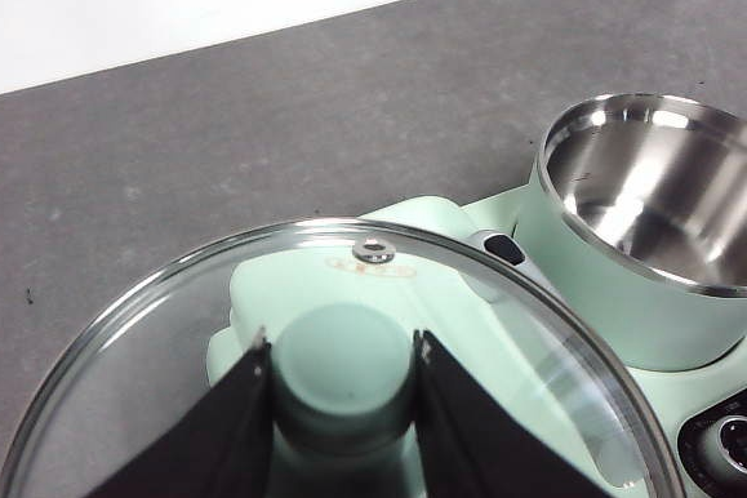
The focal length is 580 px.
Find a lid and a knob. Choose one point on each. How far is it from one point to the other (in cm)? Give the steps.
Lid: pixel (310, 281), depth: about 18.2 cm
Knob: pixel (723, 452), depth: about 30.4 cm
Gap across the image: about 23.1 cm
Depth gap = 30.4 - 18.2 = 12.2 cm
Total distance = sqrt(gap across the image^2 + depth gap^2) = sqrt(23.1^2 + 12.2^2) = 26.1 cm
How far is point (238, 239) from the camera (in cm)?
18.8
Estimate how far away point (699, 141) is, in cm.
38.3
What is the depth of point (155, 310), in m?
0.171
